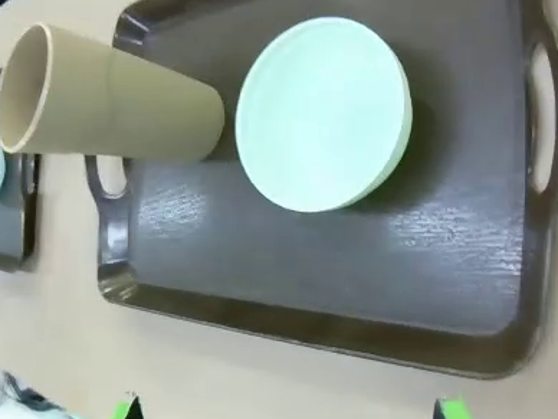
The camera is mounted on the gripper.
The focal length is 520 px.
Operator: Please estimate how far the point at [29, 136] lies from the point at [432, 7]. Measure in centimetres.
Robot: 26.3cm
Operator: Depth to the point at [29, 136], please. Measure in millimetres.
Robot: 286mm
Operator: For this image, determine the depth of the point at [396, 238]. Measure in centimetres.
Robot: 32.0cm
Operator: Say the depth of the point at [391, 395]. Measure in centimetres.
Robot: 31.7cm
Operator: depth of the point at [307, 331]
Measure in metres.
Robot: 0.335m
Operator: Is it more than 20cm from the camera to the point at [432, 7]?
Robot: yes
